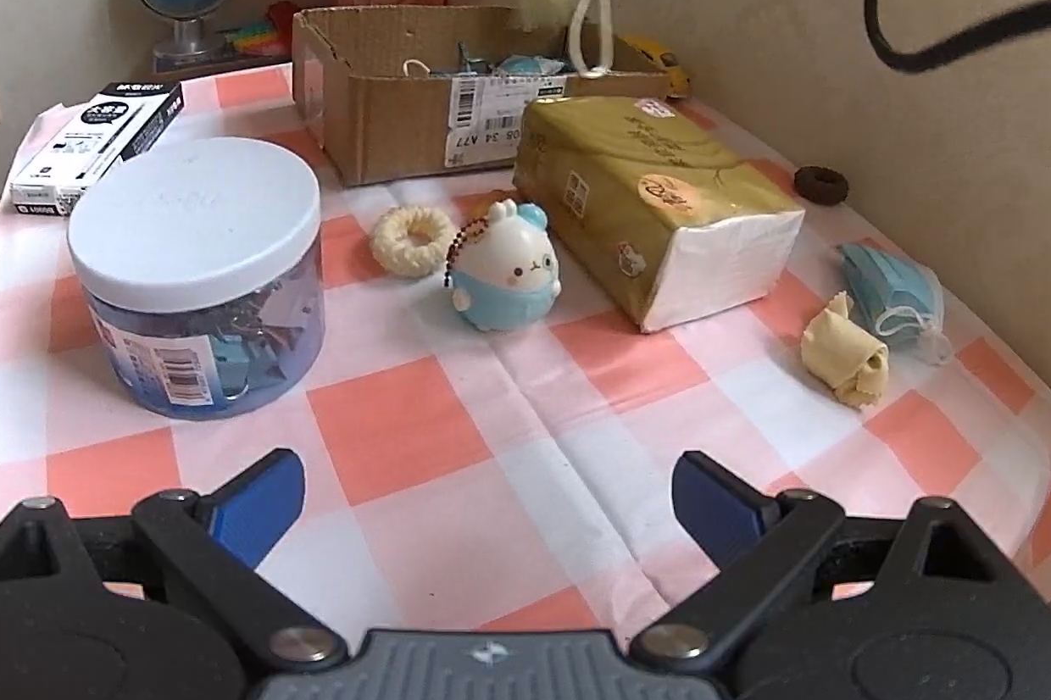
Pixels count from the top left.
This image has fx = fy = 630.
### Please estimate how far the cardboard box located at (395,121) lies from the blue-and-white plush toy located at (507,278). (Unit: centimeters)
13.1 cm.

### Which is the more faraway one, the checked tablecloth located at (412,418) or the cardboard box located at (395,121)?
The cardboard box.

### What's the as-the-crow-flies distance from the rolled cream cloth located at (848,363) to the blue face mask located at (891,299) (centimeters)?
5.7 cm.

### Would a ruler show the blue-and-white plush toy located at (507,278) as wider than 2 cm? Return a boolean.
True

### Distance of the white lid located at (196,274) from the lens (centimeters)?
18.4 cm.

